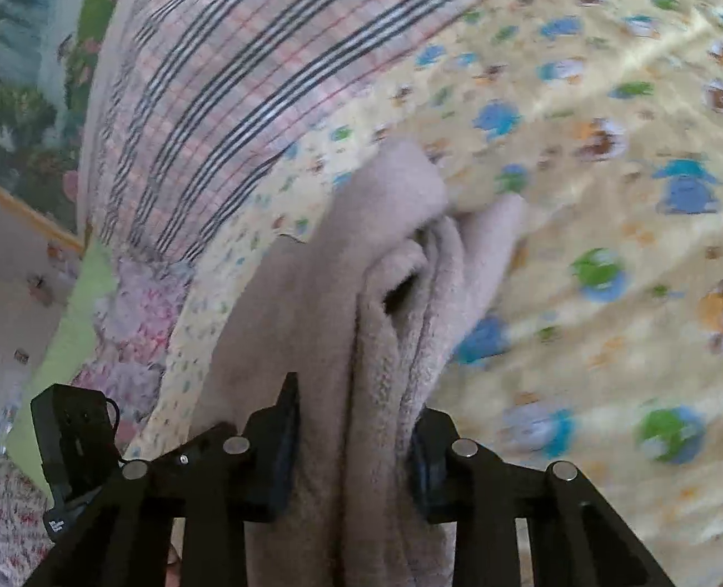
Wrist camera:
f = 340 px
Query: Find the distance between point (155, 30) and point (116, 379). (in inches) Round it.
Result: About 29 inches
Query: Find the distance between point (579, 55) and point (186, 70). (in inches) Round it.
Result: About 18 inches
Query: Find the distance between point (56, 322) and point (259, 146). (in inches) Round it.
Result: About 118 inches
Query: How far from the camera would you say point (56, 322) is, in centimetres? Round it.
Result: About 209 centimetres
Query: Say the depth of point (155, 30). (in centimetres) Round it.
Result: About 30 centimetres
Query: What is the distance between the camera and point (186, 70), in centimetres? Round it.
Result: About 35 centimetres
